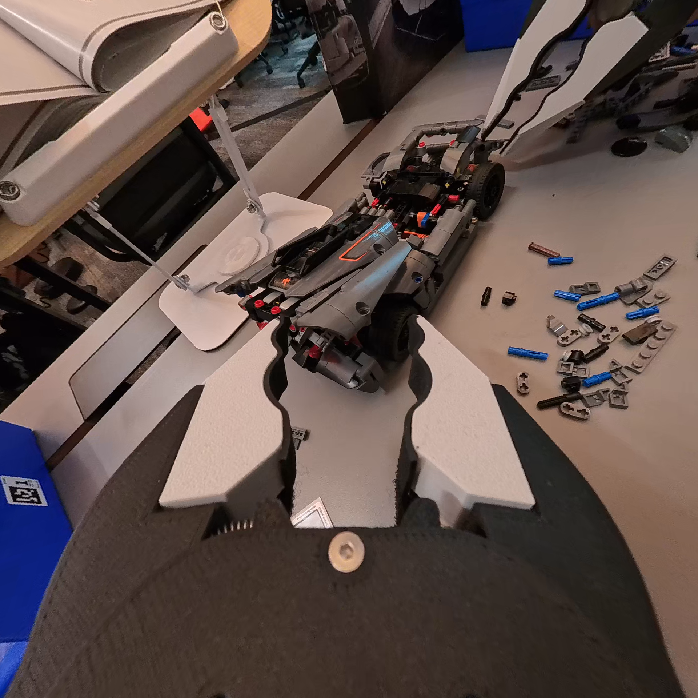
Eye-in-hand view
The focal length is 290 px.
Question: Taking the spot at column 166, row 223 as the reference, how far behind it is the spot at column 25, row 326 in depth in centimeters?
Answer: 35.6cm

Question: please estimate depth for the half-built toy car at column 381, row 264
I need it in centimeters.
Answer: 18.6cm

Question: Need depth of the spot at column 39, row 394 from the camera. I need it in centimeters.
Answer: 39.2cm

